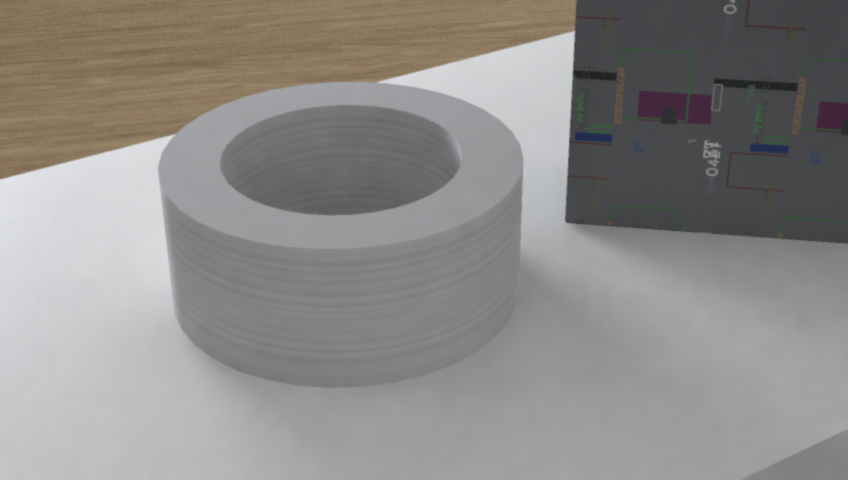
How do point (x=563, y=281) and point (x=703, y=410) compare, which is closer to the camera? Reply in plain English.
Going with point (x=703, y=410).

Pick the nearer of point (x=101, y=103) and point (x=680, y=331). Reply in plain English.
Point (x=680, y=331), it seems.

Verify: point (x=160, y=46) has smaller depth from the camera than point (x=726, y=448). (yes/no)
no

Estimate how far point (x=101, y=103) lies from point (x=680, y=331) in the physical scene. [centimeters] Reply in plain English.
Just about 278.0 centimetres.

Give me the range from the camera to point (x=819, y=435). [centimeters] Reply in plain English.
About 39.5 centimetres from the camera.

